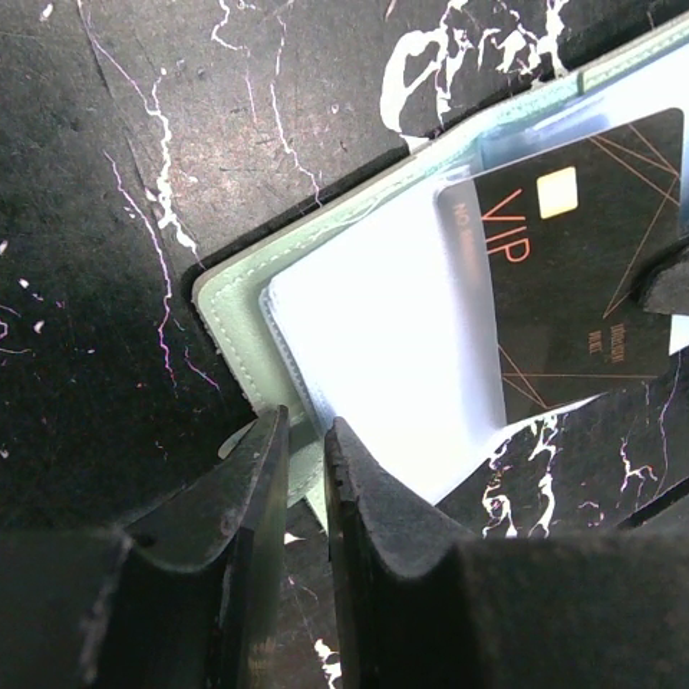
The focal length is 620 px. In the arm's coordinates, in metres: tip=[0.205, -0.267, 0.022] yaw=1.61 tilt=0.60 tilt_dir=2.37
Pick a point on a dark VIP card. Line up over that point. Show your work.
Dark VIP card: at (579, 204)
Spot straight below the gripper: (295, 416)
Offset right in the image: about 0.064 m
Offset up in the image: about 0.050 m
Image right, in the arm's axes = (cos(yaw), sin(yaw)) = (cos(1.61), sin(1.61)) = (-0.039, 0.999)
Image up, in the arm's axes = (-sin(yaw), cos(yaw)) = (-0.999, -0.039)
Move = offset right * image right + offset up * image up = 0.064 * (-0.039, 0.999) + 0.050 * (-0.999, -0.039) = (-0.052, 0.062) m
Target = tip + move = (0.205, -0.267) + (-0.052, 0.062) = (0.153, -0.205) m
Distance to move = sqrt((-0.052)^2 + 0.062^2) = 0.081 m
Lined up before moving (within 0.02 m)? 0.081 >= 0.02, so no
